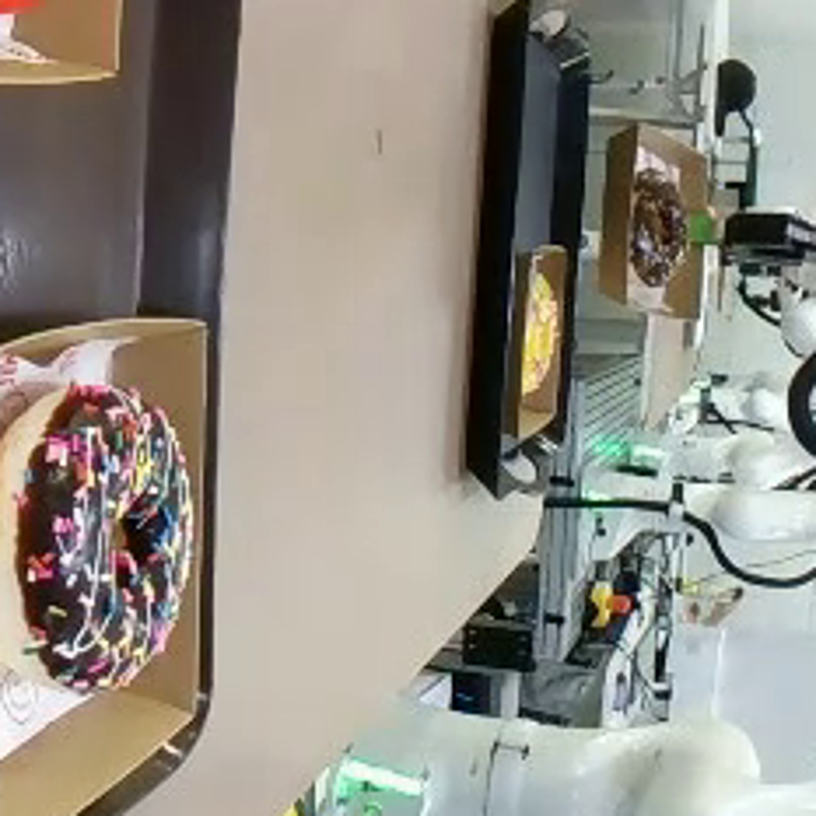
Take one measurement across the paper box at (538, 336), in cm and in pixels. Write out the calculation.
Real span ≈ 16.3 cm
Opposite edges: (531, 437), (545, 245)
Span in pixels = sqrt((545 - 531)^2 + (437 - 245)^2) = 193 px
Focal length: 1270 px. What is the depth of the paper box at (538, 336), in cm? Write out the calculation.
Distance from the camera = focal length * real span / span in pixels = 1270 * 16.3 / 193 = 107.3 cm
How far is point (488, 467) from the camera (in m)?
0.951
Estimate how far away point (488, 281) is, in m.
0.922
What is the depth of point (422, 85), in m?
0.744
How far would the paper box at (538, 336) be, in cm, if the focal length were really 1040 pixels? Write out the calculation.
Distance from the camera = focal length * real span / span in pixels = 1040 * 16.3 / 193 = 87.8 cm
